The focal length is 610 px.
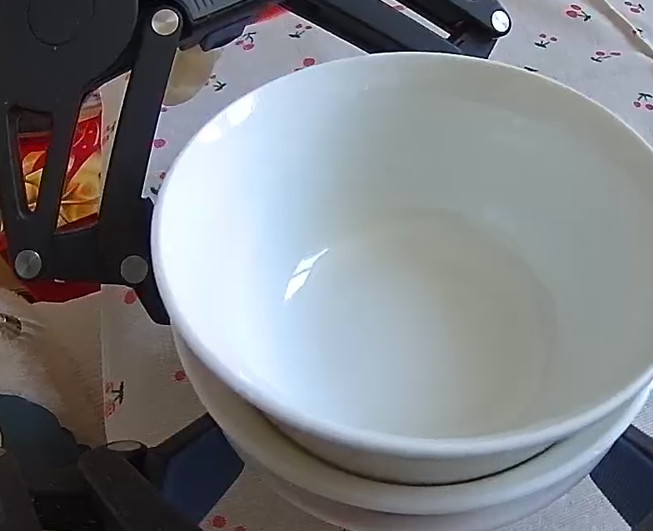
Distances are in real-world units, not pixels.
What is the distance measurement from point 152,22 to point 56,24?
25 millimetres

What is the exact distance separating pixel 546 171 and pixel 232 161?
72mm

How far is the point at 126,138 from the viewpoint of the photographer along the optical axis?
0.15 meters

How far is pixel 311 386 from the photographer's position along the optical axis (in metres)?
0.13

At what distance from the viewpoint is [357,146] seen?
0.483 feet

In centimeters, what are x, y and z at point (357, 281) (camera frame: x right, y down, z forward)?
(0.7, 0.4, 14.7)

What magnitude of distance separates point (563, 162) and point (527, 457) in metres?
0.07

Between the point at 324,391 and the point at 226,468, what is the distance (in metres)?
0.03

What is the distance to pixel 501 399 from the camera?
125mm

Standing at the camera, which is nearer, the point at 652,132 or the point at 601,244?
the point at 601,244

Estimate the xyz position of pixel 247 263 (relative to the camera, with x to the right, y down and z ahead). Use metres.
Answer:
(-0.017, 0.000, 0.136)

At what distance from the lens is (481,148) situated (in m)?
0.15

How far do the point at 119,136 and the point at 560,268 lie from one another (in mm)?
110

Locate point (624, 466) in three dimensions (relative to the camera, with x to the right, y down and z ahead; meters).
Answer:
(0.056, 0.039, 0.105)

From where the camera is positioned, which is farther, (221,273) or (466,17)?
(466,17)

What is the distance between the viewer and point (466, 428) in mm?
121

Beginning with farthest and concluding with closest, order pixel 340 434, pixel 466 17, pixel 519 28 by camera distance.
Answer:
1. pixel 519 28
2. pixel 466 17
3. pixel 340 434

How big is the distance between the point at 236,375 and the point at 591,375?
69 mm

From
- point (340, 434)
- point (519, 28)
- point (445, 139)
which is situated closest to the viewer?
point (340, 434)

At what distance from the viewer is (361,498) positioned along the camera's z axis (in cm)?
9.0

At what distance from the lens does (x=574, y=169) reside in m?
0.13

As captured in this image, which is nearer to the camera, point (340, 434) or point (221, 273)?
point (340, 434)

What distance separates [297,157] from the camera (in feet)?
0.47
